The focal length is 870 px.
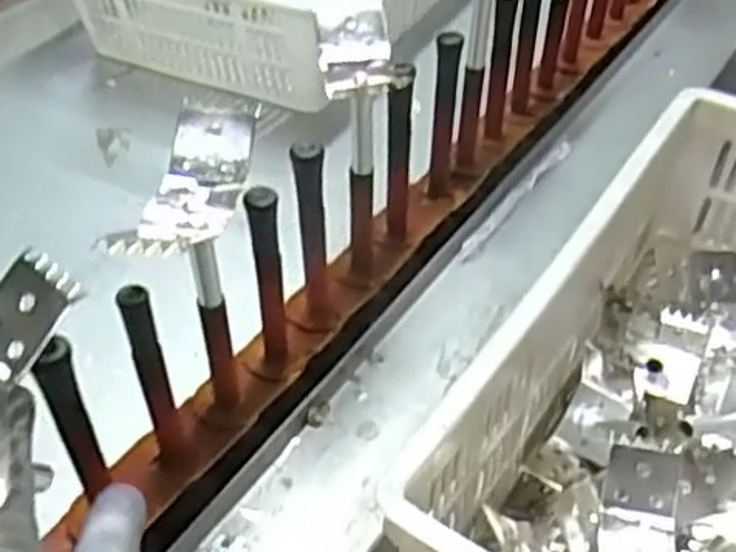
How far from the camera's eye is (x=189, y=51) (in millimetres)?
845

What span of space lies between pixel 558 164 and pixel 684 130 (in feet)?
0.366

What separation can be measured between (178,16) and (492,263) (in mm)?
390

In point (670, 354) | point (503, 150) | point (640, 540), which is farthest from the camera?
point (503, 150)

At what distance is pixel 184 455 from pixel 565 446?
0.273 m

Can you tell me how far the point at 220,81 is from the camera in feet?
2.772

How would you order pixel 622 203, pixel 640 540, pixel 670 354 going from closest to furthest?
1. pixel 640 540
2. pixel 622 203
3. pixel 670 354

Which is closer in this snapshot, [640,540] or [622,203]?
[640,540]

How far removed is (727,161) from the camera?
2.293ft

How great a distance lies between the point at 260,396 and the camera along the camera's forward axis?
57.5 centimetres

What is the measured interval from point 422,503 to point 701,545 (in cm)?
19.1

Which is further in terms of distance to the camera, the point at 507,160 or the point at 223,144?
the point at 507,160

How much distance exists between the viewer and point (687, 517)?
54.6 centimetres

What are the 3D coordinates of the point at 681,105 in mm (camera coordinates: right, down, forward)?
(238, -129, 664)

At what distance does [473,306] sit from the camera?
2.147ft

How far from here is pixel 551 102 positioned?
0.806m

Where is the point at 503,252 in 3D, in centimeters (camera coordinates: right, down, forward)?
(10.7, -1.8, 69.2)

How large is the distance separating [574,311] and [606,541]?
0.496 feet

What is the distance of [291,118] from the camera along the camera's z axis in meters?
0.853

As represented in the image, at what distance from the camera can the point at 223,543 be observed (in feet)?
1.711

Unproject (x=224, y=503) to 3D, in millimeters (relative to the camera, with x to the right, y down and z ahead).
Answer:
(-87, 138, 536)

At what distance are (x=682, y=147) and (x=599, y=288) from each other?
0.158m

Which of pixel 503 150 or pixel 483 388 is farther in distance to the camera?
pixel 503 150
